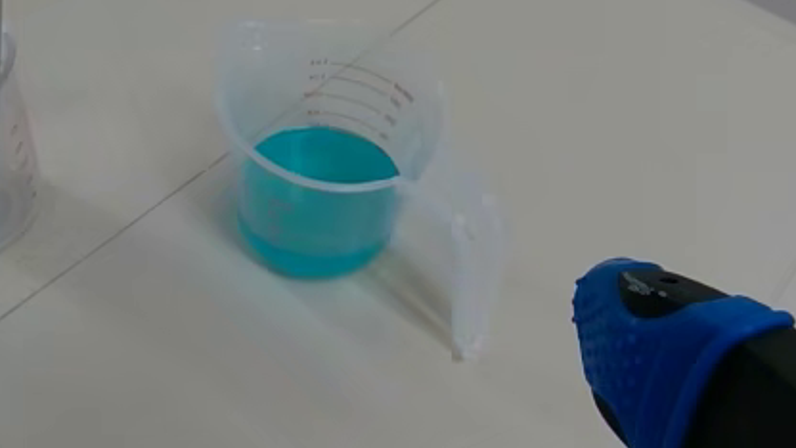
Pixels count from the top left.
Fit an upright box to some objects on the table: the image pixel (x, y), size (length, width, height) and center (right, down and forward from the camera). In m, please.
- measuring cup with blue liquid: [335, 129]; [0.143, 0.093, 0.083]; [-0.014, -0.022, 0.344] m

